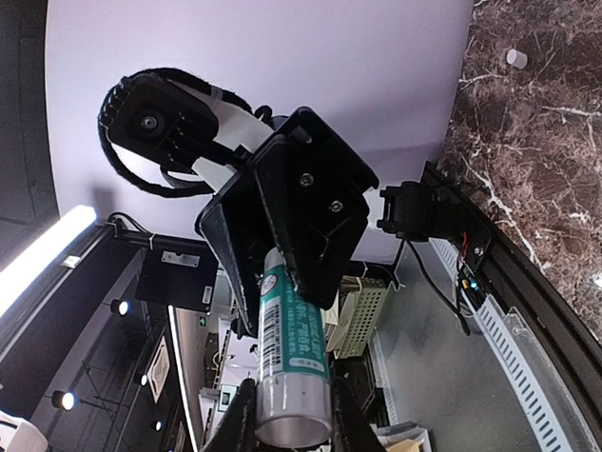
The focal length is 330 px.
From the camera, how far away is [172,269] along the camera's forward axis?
885 mm

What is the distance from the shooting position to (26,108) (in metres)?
2.10

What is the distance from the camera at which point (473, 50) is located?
0.49 metres

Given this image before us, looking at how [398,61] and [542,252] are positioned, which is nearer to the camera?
[542,252]

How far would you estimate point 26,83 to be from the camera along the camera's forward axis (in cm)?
200.1

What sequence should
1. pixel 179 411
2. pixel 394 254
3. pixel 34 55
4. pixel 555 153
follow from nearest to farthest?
1. pixel 555 153
2. pixel 394 254
3. pixel 34 55
4. pixel 179 411

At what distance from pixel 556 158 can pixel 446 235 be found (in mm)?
226

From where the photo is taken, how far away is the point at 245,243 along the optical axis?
15.2cm

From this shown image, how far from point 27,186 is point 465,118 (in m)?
3.44

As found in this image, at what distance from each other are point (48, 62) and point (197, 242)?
1.941 feet

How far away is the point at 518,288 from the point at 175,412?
6.23 m

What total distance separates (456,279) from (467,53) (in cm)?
42.2

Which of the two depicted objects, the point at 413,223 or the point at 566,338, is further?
the point at 413,223

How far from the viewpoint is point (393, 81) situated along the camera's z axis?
1.926 feet

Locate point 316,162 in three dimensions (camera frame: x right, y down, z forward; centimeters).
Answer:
(0.8, -3.3, 16.8)

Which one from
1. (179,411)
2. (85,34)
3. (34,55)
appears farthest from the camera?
(179,411)

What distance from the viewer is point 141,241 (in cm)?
74.9

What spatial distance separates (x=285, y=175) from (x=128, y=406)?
5.23 metres

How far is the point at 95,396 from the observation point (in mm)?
3245

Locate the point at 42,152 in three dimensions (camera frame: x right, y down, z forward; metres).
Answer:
(-2.556, -0.729, 2.465)

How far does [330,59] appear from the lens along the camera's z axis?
1.877 ft

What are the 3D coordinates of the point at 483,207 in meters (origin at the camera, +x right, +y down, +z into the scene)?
(0.285, -0.028, 0.455)

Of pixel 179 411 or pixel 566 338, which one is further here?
pixel 179 411
